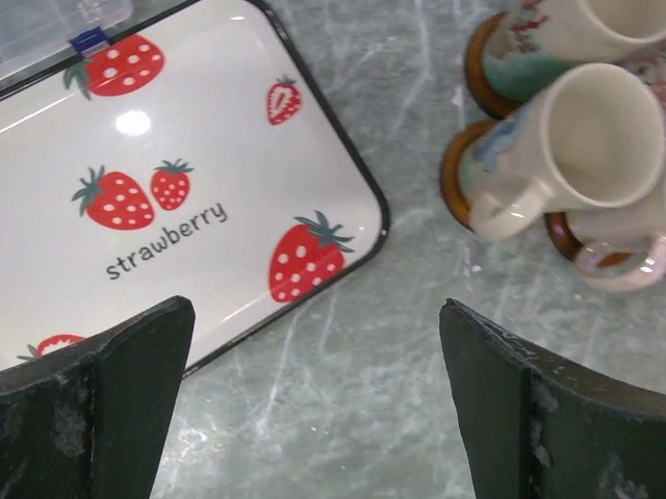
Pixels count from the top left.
Query: Find: distance between gripper tips and the white strawberry tray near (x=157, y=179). [cm] Digits only.
Result: 28.0
